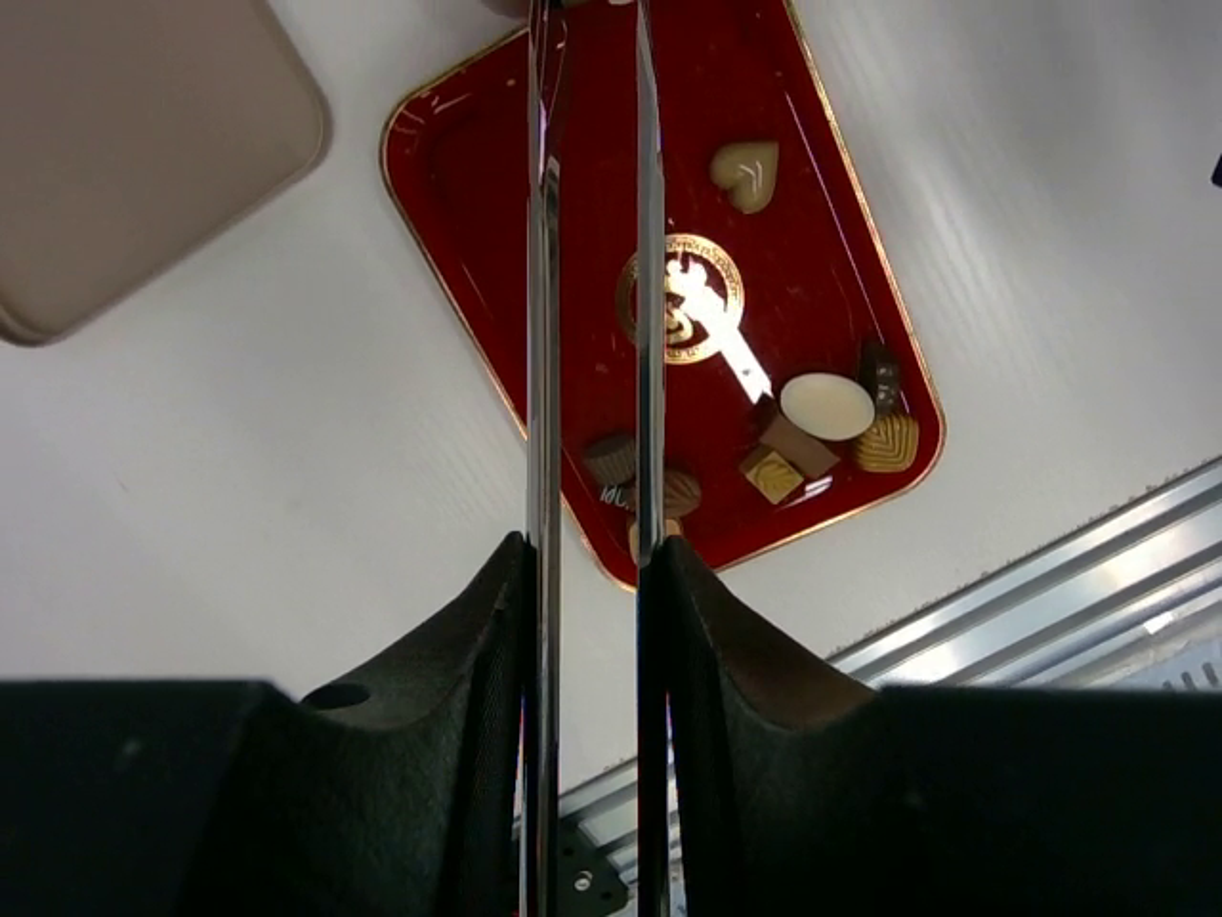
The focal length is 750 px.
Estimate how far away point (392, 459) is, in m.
0.36
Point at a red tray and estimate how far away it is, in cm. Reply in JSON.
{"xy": [736, 71], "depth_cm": 29.4}
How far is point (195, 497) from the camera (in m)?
0.37
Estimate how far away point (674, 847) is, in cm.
6.3
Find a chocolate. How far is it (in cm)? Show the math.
Pixel: (766, 469)
Endpoints: (751, 453), (789, 491)
Size in the image = √((789 - 751)² + (491 - 453)²) = 54 px
True size ≈ 2.4 cm
Depth = focal length × true size / size in the image = 750 × 2.4 / 54 = 33.3 cm
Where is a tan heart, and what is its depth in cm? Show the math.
Pixel: (745, 167)
Endpoints: (744, 142), (744, 213)
Size in the image = 213 - 142 = 71 px
True size ≈ 2.7 cm
Depth = focal length × true size / size in the image = 750 × 2.7 / 71 = 28.5 cm
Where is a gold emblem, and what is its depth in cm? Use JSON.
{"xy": [707, 297], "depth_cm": 32.5}
